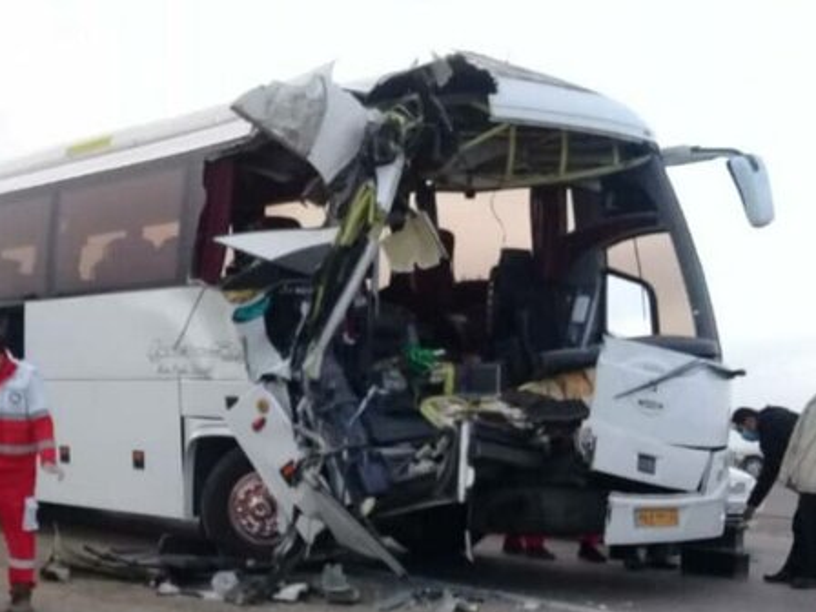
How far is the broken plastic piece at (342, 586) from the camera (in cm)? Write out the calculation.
Edges: (319, 591), (360, 591)
True size ~ 26.3 cm
Size in the image = 360 - 319 = 41 px
Focal length ~ 1510 px
Depth = focal length * true size / size in the image = 1510 * 26.3 / 41 = 968.6 cm
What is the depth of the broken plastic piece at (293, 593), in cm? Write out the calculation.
Edges: (272, 597), (310, 589)
True size ~ 24.4 cm
Size in the image = sqrt((310 - 272)**2 + (597 - 589)**2) = 39 px
Depth = focal length * true size / size in the image = 1510 * 24.4 / 39 = 944.7 cm
